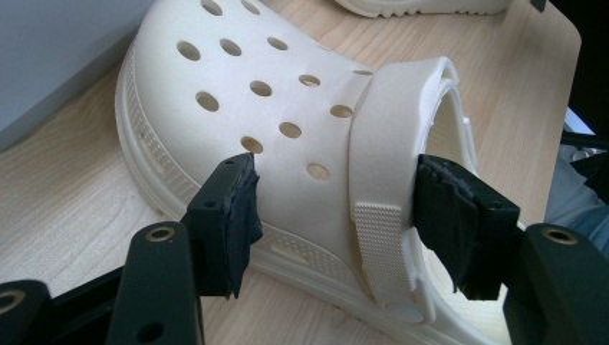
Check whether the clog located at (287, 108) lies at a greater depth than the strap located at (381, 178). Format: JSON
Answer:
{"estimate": true}
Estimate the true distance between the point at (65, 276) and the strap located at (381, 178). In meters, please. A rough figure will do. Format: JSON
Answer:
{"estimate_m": 0.14}
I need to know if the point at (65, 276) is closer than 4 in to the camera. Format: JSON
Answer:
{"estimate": false}
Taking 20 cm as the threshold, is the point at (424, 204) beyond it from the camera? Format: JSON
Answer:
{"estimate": false}
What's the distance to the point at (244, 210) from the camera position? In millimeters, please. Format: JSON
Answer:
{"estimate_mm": 87}
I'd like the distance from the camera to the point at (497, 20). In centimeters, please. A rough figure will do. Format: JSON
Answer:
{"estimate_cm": 34}
